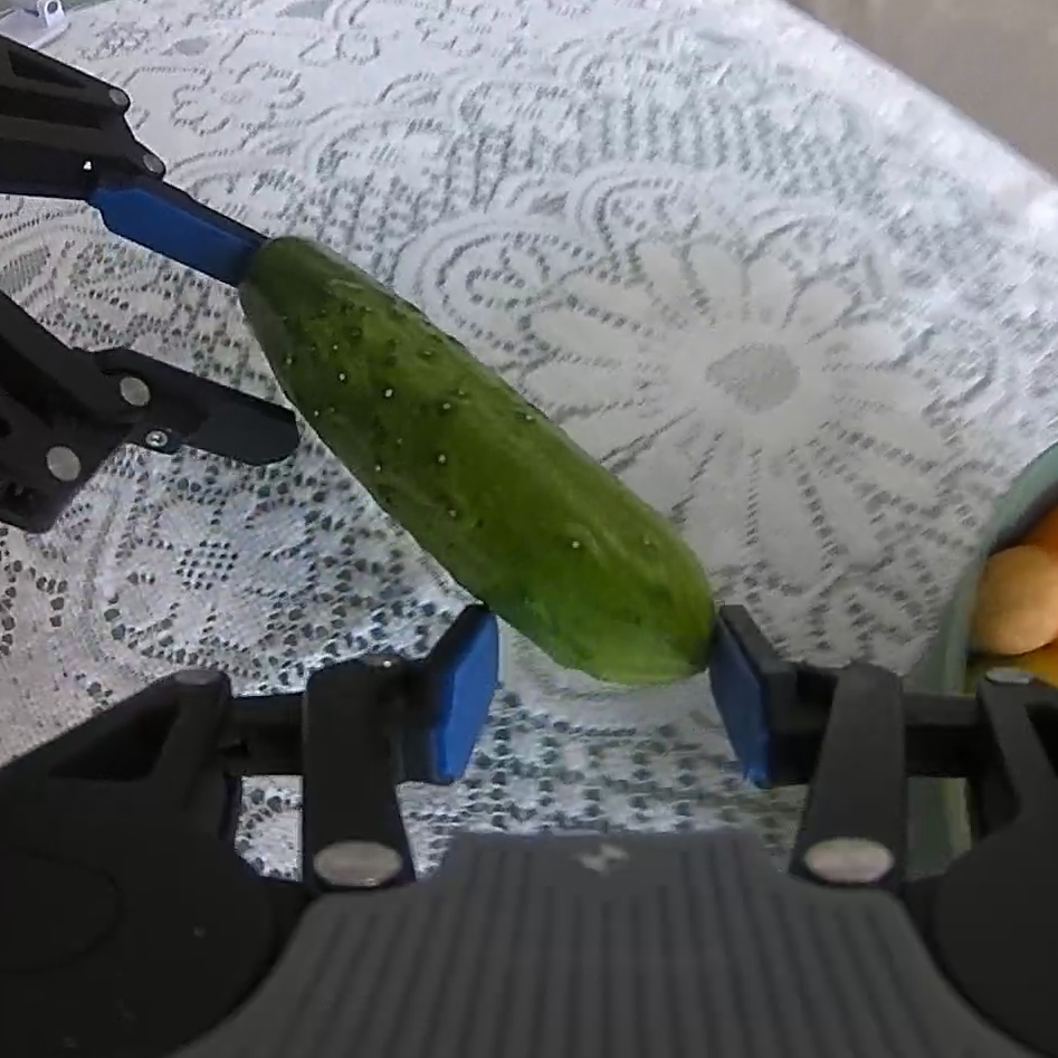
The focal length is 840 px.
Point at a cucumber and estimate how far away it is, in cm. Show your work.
Location: (459, 459)
Endpoints: (413, 536), (529, 402)
Span in the image = √((529 - 413)² + (536 - 402)²) = 177 px
Actual span ≈ 3.1 cm
Distance from the camera = focal length × actual span / span in the image = 840 × 3.1 / 177 = 14.7 cm
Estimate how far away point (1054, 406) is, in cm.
30.7
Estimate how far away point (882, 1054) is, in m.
0.04
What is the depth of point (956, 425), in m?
0.29
